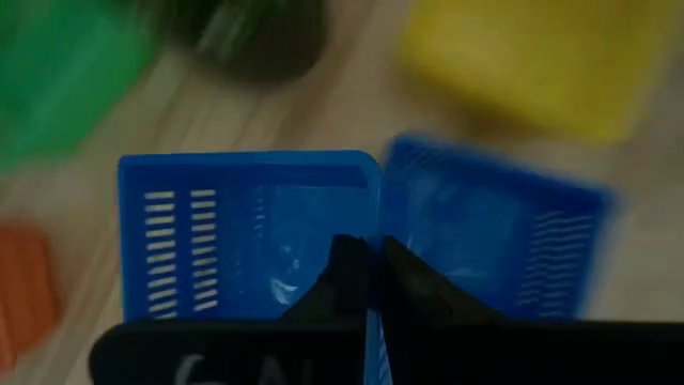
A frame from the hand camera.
relative depth the surface at (154, 143) wrt the blue basket at (246, 235): 5.0 in
the surface at (126, 79)/the surface at (643, 59) closer to camera: the surface at (643, 59)
deeper of the surface at (335, 148) and the surface at (285, 190): the surface at (335, 148)
the surface at (320, 119) distance from lens: 11.2 in
3D dist the surface at (404, 170) to the blue basket at (246, 235): 6.0 in
camera range to the surface at (404, 170): 10.6 in
d(the surface at (335, 148), the surface at (643, 59)): 8.6 in
